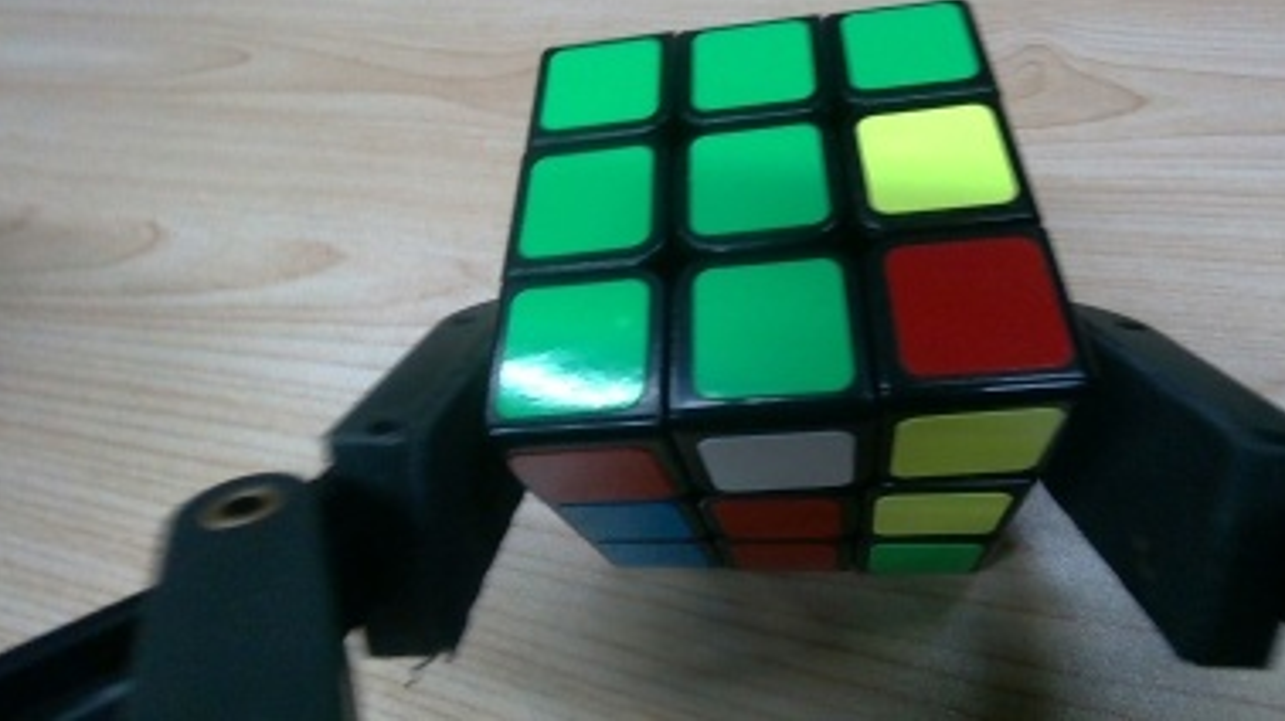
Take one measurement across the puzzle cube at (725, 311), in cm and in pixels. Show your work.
Real size ≈ 5.1 cm
Edge pixels: (498, 337), (1056, 274)
Size in pixels = sqrt((1056 - 498)^2 + (337 - 274)^2) = 562 px
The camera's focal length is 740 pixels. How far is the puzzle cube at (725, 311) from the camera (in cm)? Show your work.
Distance = focal length * real size / size in pixels = 740 * 5.1 / 562 = 6.7 cm
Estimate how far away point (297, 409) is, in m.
0.141
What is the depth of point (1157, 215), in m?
0.136
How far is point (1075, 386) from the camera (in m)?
0.059
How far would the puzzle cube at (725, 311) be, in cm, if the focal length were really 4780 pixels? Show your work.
Distance = focal length * real size / size in pixels = 4780 * 5.1 / 562 = 43.4 cm
